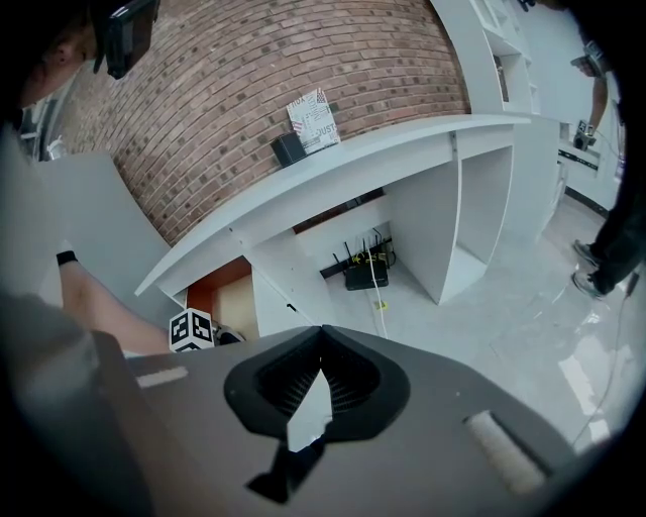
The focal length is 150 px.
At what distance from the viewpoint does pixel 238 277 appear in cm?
46.3

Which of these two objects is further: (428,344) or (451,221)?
(428,344)

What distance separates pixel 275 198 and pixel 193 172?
28.99 inches

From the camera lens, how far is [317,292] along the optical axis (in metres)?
0.706

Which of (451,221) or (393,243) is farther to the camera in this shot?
(393,243)

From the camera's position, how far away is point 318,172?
17.9 cm

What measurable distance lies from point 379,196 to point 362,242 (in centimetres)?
30.0

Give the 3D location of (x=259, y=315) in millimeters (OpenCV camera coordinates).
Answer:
(-126, 125, 281)

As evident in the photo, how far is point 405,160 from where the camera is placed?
0.826 ft

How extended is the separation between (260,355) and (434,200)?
0.542 meters

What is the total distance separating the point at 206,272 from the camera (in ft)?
1.000

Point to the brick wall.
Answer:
(262, 71)

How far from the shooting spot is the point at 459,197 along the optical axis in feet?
0.987

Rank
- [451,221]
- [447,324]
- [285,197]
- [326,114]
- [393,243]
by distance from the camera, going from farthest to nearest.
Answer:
[393,243]
[447,324]
[326,114]
[451,221]
[285,197]

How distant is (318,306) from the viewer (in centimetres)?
61.4

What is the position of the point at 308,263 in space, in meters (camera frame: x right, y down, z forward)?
(-0.076, 0.052, 0.793)

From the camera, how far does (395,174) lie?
0.876 feet

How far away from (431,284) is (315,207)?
0.659 metres
